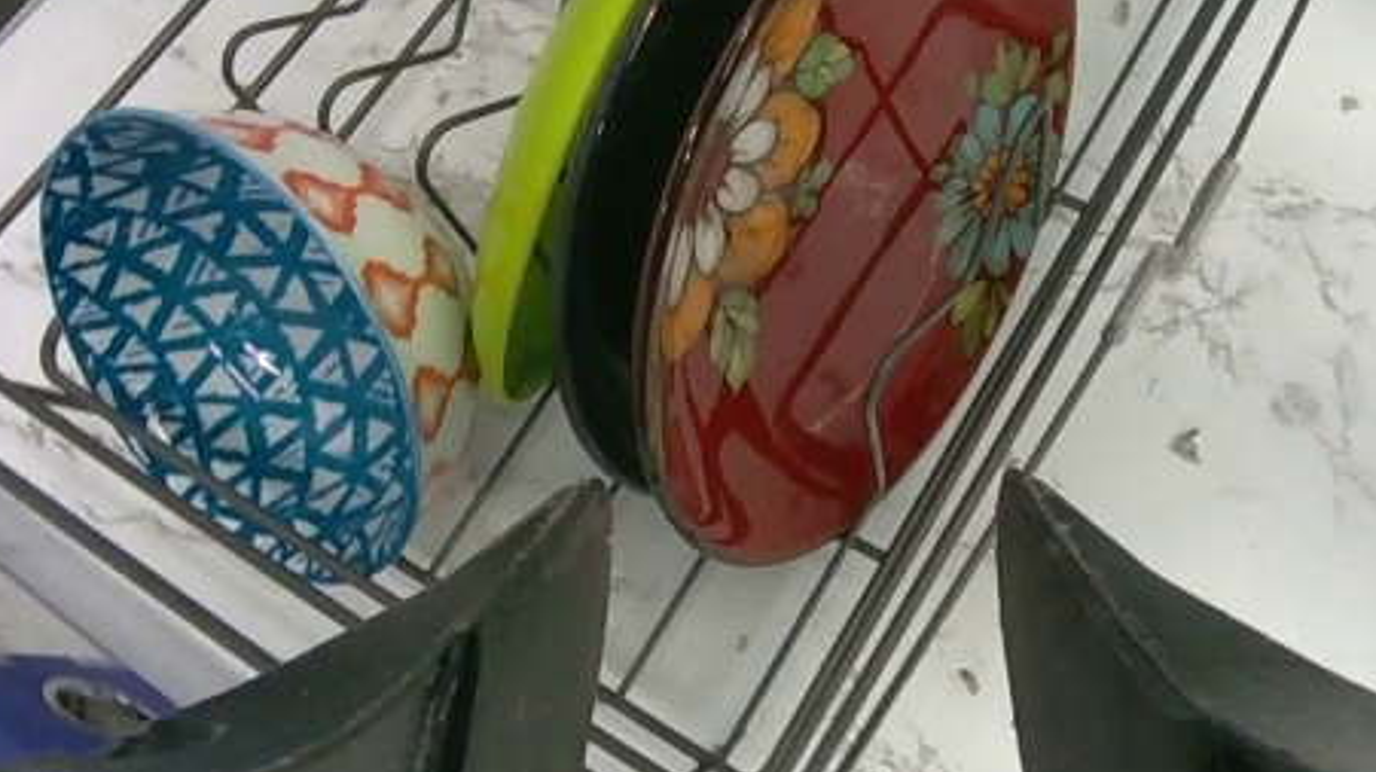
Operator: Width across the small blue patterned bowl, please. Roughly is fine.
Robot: approximately 11 cm
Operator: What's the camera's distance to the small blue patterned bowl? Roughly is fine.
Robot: approximately 32 cm
